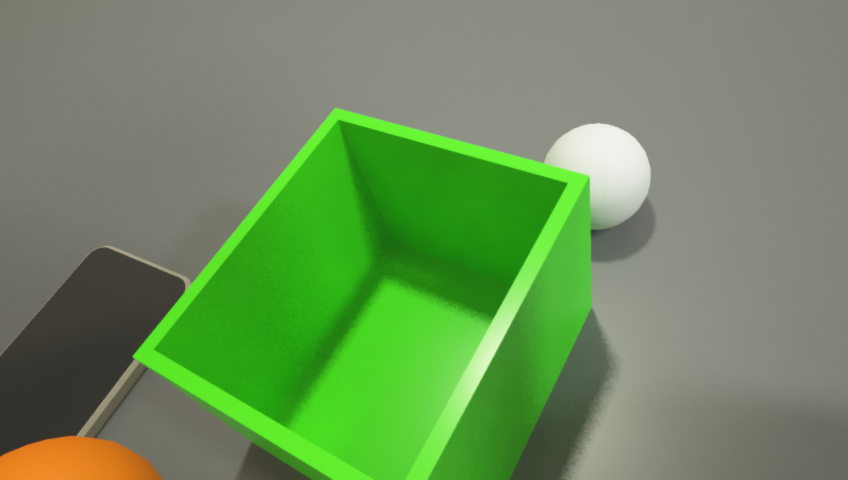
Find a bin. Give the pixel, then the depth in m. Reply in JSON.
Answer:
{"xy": [388, 307], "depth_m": 0.264}

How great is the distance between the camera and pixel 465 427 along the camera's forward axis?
6.16 inches

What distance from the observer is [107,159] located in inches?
14.56

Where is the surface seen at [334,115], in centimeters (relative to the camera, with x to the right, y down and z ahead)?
(-3.2, -4.5, 22.5)

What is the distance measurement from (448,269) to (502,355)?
0.346ft

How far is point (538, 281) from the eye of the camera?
17.2cm

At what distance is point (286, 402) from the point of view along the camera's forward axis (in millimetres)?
249

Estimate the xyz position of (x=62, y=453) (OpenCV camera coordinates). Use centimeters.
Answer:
(-11.2, 6.6, 19.4)

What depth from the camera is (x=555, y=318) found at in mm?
202

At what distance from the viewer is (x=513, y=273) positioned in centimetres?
24.8

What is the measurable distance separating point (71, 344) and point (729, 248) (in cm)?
28.6

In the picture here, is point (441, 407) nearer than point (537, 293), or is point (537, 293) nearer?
point (537, 293)

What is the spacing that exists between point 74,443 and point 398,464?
0.107 meters

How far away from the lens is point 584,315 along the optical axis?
24.0 cm

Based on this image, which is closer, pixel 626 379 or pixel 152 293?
pixel 626 379

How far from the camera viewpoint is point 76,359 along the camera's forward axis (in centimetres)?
27.8

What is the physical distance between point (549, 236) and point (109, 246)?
0.240 m

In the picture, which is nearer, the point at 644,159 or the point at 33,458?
the point at 33,458
